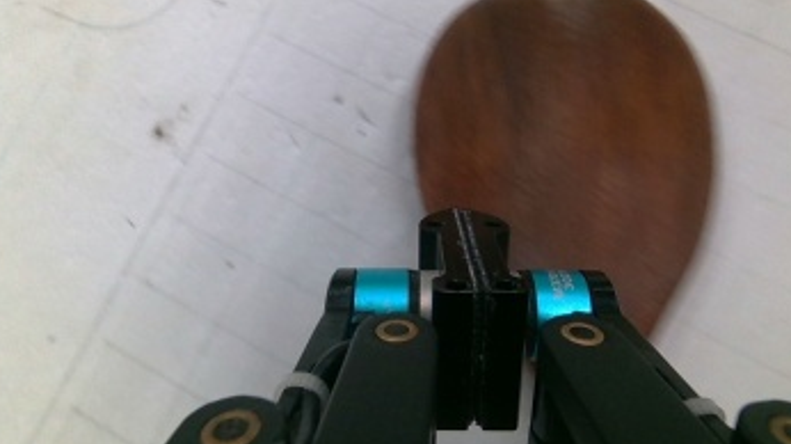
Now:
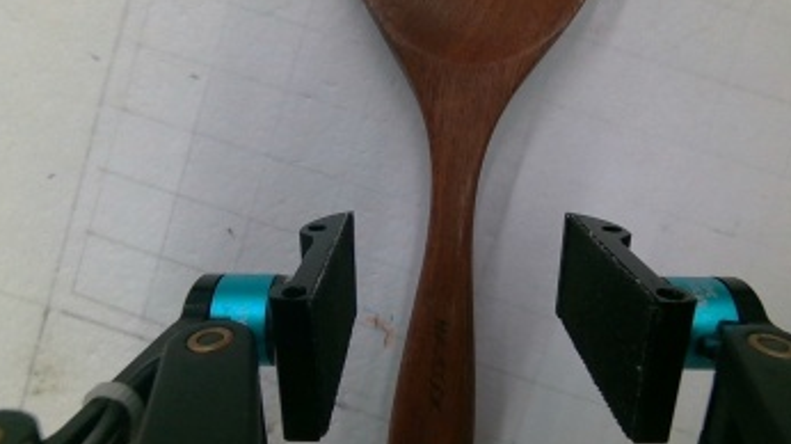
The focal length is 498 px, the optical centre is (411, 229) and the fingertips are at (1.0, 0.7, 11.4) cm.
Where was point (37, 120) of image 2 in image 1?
[53, 275]
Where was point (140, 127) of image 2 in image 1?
[161, 306]
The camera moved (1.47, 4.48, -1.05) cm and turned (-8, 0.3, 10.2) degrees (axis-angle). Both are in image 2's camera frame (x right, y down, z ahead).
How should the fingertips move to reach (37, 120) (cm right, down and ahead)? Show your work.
Match in image 1: (53, 275)
Lens distortion: small
Without the rotation = (53, 275) rotated by (8, -0.3, -10.2) degrees = (61, 268)
Shift in y = 268 - 120 = 148 px
Pixels from centre = 268 - 229 = 39 px
Depth = (focal length × move down - pixels from centre × move ahead) / shift = (498 × 4.48 - 39 × (-1.05)) / 148 = (2231.04 - (-40.95)) / 148 = 2271.99 / 148 = 15.4 cm
Right of the camera = (x - centre x) × depth / focal length = (37 - 411) × 15.4 / 498 = -11.6 cm
Down from the camera = (y - centre y) × depth / focal length = (120 - 229) × 15.4 / 498 = -3.4 cm
From the fingertips = (right, down, depth) - fingertips = (-11.6, -3.4, 15.4) - (1.0, 0.7, 11.4) = (-12.6, -4.1, 4.0) cm
Would closing now pinch that exact spot? no
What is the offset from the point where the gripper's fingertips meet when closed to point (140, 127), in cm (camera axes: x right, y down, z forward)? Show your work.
Match in image 1: (161, 306)
Lens distortion: small
Without the rotation = (161, 306) rotated by (8, -0.3, -10.2) degrees = (173, 279)
Shift in y = 279 - 127 = 152 px
Pixels from centre = 279 - 229 = 50 px
Depth = (focal length × move down - pixels from centre × move ahead) / shift = (498 × 4.48 - 50 × (-1.05)) / 152 = (2231.04 - (-52.5)) / 152 = 2283.54 / 152 = 15.0 cm
Right of the camera = (x - centre x) × depth / focal length = (140 - 411) × 15.0 / 498 = -8.2 cm
Down from the camera = (y - centre y) × depth / focal length = (127 - 229) × 15.0 / 498 = -3.1 cm
From the fingertips = (right, down, depth) - fingertips = (-8.2, -3.1, 15.0) - (1.0, 0.7, 11.4) = (-9.2, -3.8, 3.6) cm
Would closing now pinch that exact spot? no
